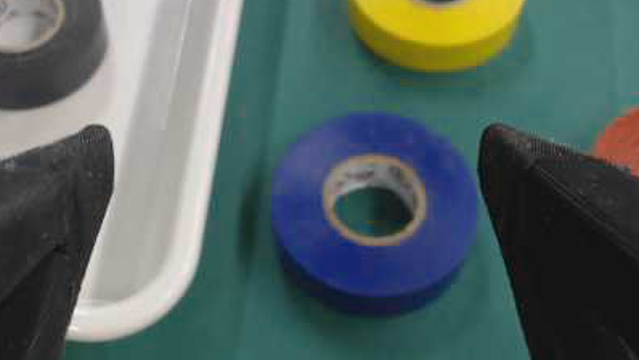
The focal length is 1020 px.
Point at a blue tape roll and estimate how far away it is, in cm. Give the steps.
Location: (370, 277)
Opposite edges: (272, 213), (477, 213)
Apparent span = 477 - 272 = 205 px
Physical span ≈ 7.3 cm
Depth = focal length · physical span / apparent span = 1020 · 7.3 / 205 = 36.3 cm
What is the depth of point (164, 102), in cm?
41.2
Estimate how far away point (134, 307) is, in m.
0.319
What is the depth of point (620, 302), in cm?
10.5
